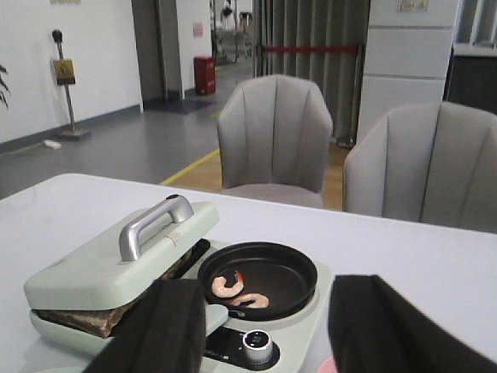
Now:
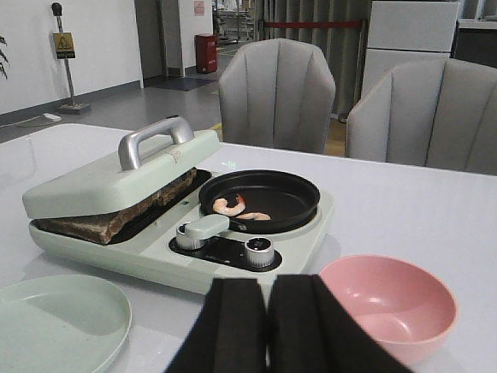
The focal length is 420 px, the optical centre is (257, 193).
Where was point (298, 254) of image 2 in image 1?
[297, 345]
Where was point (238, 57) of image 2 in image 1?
[236, 94]
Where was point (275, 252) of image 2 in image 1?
[273, 346]
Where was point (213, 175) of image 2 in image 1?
[212, 245]
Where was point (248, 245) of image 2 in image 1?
[246, 340]
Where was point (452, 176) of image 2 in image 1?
[449, 233]
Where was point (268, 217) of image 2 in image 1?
[266, 301]
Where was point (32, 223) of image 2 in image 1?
[33, 311]
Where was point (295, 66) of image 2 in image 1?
[293, 104]
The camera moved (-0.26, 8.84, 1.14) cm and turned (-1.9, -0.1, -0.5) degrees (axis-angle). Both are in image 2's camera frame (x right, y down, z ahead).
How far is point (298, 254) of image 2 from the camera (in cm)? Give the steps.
In image 1: (297, 345)
Lens distortion: small
Without the rotation = (297, 345) rotated by (1.9, 0.1, 0.5) degrees = (296, 330)
Disparity in y = 330 - 254 = 76 px
Pixels from centre = 330 - 193 = 137 px
Depth = (focal length * move down - pixels from centre * move ahead) / disparity = (420 * 8.84 - 137 * 1.14) / 76 = (3712.8 - 156.18) / 76 = 3556.62 / 76 = 46.8 cm
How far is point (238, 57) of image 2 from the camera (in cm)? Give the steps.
In image 1: (236, 94)
Lens distortion: small
Without the rotation = (236, 94) rotated by (1.9, 0.1, 0.5) degrees = (237, 79)
Disparity in y = 79 - 57 = 22 px
Pixels from centre = 79 - 193 = -114 px
Depth = (focal length * move down - pixels from centre * move ahead) / disparity = (420 * 8.84 - (-114) * 1.14) / 22 = (3712.8 - (-129.96)) / 22 = 3842.76 / 22 = 174.7 cm
